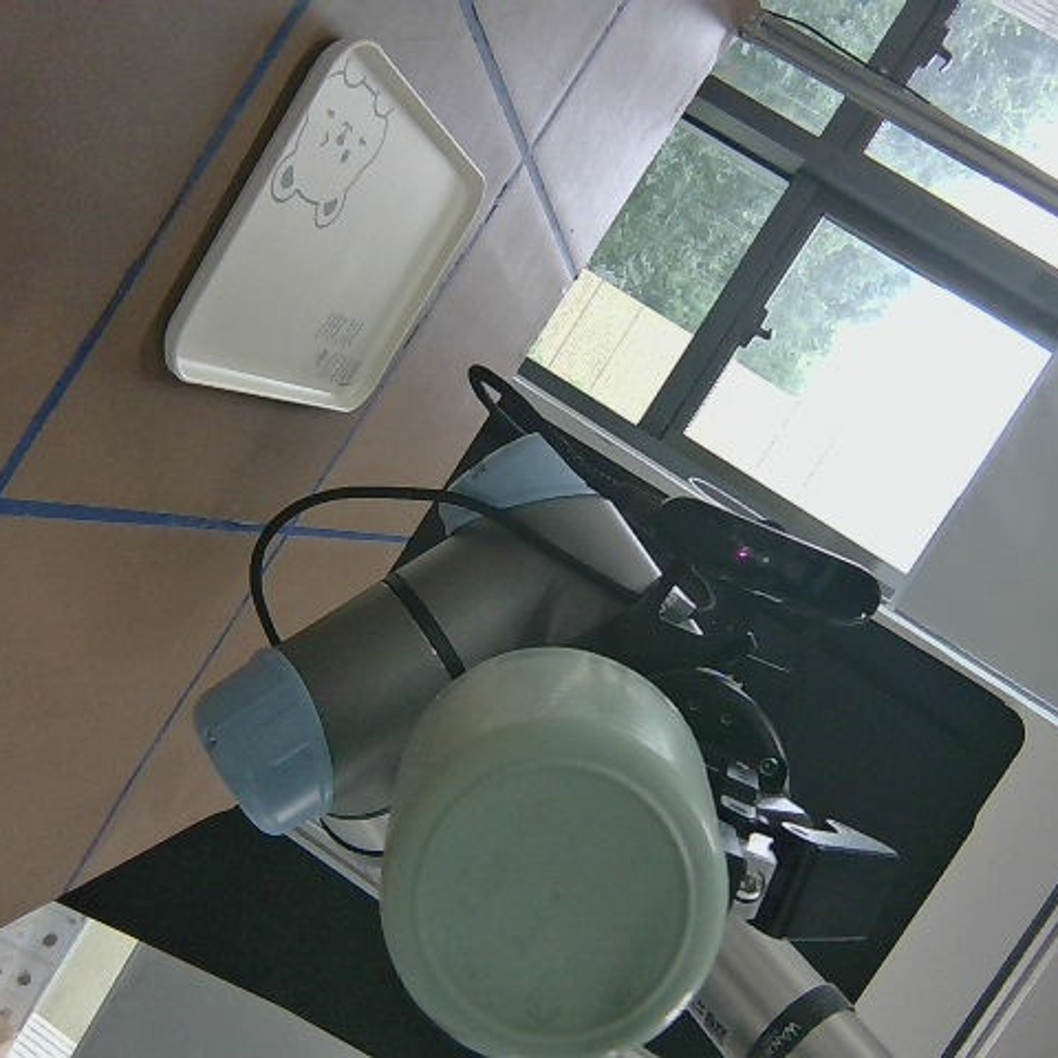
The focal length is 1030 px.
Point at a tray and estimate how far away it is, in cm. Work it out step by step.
Pixel: (353, 210)
Edge pixels: (251, 393), (418, 100)
Apparent size = sqrt((418 - 251)**2 + (393 - 100)**2) = 337 px
Actual size ~ 22.3 cm
Distance from the camera = focal length * actual size / apparent size = 1030 * 22.3 / 337 = 68.2 cm
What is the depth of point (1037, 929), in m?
1.267
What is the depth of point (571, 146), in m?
1.002
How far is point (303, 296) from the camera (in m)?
0.691
